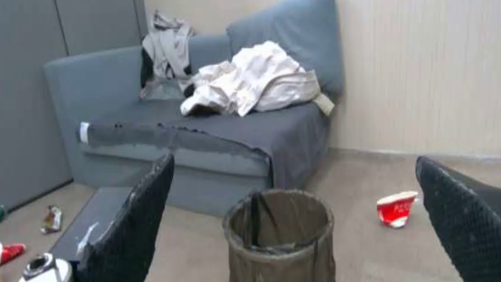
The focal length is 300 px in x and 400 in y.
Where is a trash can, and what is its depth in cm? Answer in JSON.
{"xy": [276, 230], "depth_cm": 79.0}
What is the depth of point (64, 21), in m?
1.735
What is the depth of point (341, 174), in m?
1.440
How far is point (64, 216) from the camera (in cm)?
147.1
